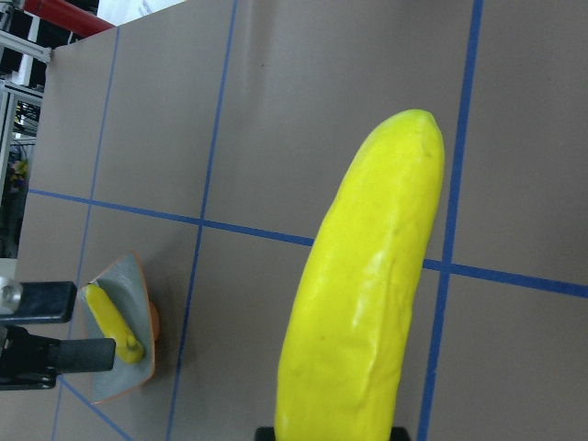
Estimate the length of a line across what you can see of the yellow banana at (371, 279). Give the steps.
Real size ≈ 3.8 cm
Edge pixels: (306, 266), (415, 289)
Size in the image = √((415 - 306)² + (289 - 266)²) = 111 px
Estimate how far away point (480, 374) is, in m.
0.40
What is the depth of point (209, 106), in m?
0.71
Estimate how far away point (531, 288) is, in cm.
37.9
